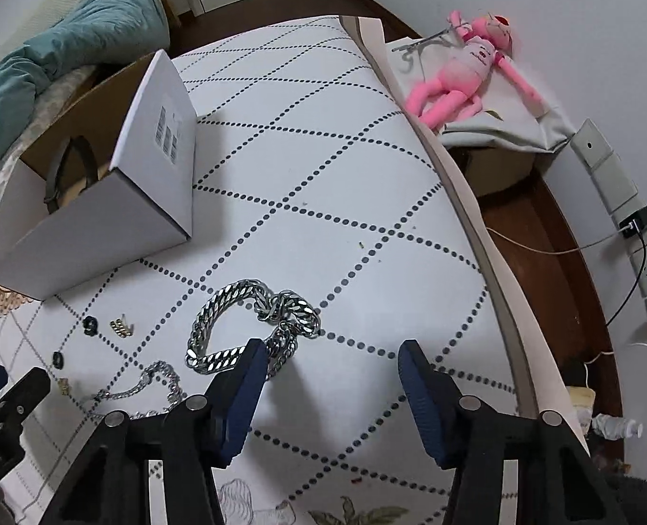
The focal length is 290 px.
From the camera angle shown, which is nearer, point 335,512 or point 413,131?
point 335,512

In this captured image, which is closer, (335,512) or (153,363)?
(335,512)

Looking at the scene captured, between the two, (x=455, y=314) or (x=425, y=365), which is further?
(x=455, y=314)

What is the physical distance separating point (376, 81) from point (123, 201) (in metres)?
0.193

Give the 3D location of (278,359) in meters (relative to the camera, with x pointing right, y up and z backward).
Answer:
(-0.021, -0.044, -0.128)

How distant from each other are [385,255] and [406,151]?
0.069 meters

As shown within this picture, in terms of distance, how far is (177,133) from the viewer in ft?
0.511

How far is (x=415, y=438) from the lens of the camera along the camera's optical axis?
0.357 ft

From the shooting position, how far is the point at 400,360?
0.375 ft

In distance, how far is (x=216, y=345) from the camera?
134 mm

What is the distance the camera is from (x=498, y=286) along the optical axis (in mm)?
142

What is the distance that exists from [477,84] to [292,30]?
457mm

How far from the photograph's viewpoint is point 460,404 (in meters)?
0.067

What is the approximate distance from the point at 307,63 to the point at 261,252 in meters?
0.173

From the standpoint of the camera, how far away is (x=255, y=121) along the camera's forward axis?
186 mm

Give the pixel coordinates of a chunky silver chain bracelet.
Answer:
(249, 323)

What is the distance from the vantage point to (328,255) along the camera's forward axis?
144 millimetres

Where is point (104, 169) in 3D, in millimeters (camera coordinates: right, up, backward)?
(-193, 83, -195)
